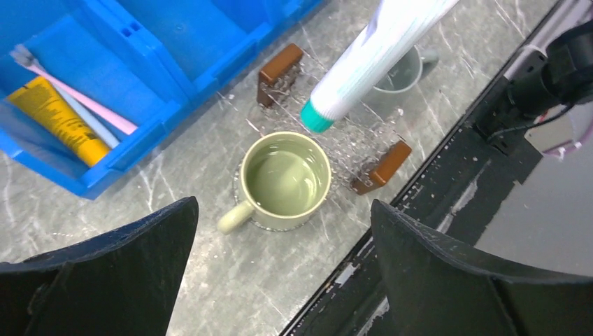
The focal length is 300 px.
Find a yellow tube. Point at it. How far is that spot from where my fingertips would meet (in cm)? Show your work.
Where the fingertips would meet: at (283, 205), depth ≈ 14.9 cm
Yellow tube: at (36, 98), depth ≈ 35.5 cm
Forward = object depth − fingertip depth = 35.5 − 14.9 = 20.6 cm
Right of the fingertips ≈ -30.3 cm
Down from the fingertips ≈ -10.3 cm
Straight-line distance = √(forward² + right² + down²) = √(20.6² + (-30.3)² + (-10.3)²) = 38.1 cm
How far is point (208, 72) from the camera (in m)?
0.36
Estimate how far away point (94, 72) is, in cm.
38.7
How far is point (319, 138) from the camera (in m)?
0.41
